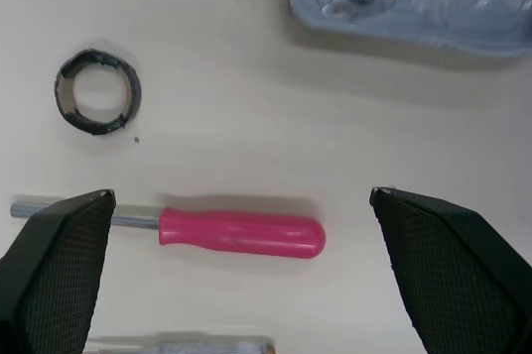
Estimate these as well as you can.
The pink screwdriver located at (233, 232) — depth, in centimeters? Roughly 21.9 centimeters
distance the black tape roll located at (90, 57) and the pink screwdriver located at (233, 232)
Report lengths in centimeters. Roughly 12.8 centimeters
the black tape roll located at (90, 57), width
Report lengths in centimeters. Roughly 5.0 centimeters
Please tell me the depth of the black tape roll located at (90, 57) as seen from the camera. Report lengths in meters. Roughly 0.221 meters
